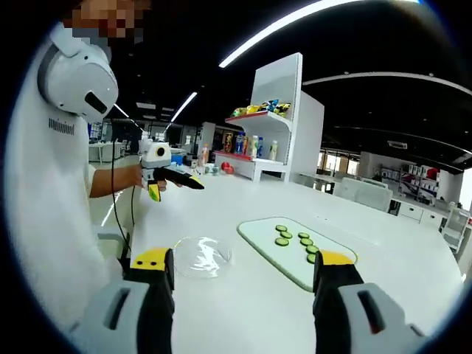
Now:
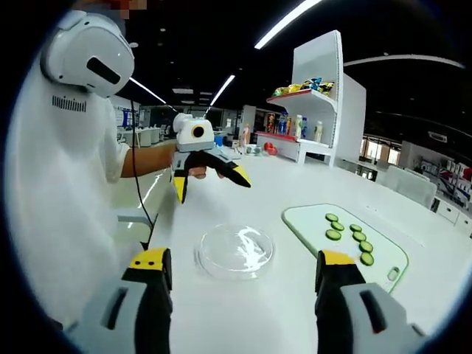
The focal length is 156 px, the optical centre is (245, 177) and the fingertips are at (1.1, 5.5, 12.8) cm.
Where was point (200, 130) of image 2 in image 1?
[162, 150]
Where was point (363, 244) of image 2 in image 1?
[309, 248]
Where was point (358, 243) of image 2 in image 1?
[304, 247]
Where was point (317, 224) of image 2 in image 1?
[267, 234]
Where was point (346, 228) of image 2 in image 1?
[295, 236]
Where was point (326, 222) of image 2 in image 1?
[275, 232]
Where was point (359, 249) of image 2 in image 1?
[306, 252]
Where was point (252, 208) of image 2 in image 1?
[211, 222]
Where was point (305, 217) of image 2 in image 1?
[257, 228]
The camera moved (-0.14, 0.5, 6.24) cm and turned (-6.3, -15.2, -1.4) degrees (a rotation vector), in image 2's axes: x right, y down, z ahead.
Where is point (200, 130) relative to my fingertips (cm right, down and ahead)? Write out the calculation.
In image 1: (162, 150)
Lens distortion: too large to triangulate
Depth ≈ 28.9 cm
Right of the camera ≈ -9.0 cm
Down from the camera ≈ -9.4 cm
Offset = (right, down, depth) - fingertips = (-9.0, -9.4, 28.9) - (1.1, 5.5, 12.8) = (-10.1, -14.9, 16.1) cm
If I closed now, would that point be between the fingertips? no
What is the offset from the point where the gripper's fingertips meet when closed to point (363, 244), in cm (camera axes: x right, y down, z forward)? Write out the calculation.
In image 1: (309, 248)
Lens distortion: too large to triangulate
Depth ≈ 20.9 cm
Right of the camera ≈ 22.0 cm
Down from the camera ≈ 12.5 cm
Offset = (right, down, depth) - fingertips = (22.0, 12.5, 20.9) - (1.1, 5.5, 12.8) = (20.9, 7.0, 8.1) cm
If I closed now, would that point be between the fingertips? no
